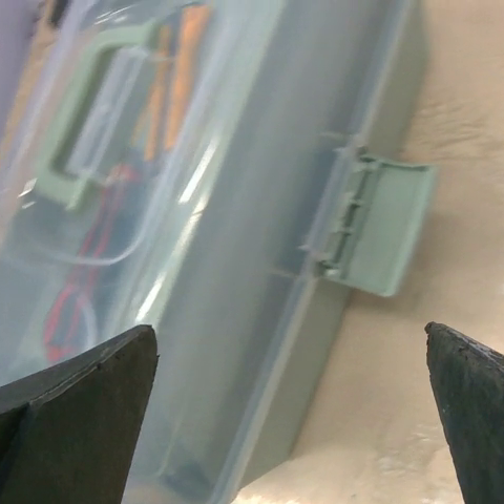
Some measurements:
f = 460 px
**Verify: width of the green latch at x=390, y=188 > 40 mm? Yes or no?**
Yes.

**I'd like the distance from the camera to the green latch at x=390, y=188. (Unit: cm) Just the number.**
30

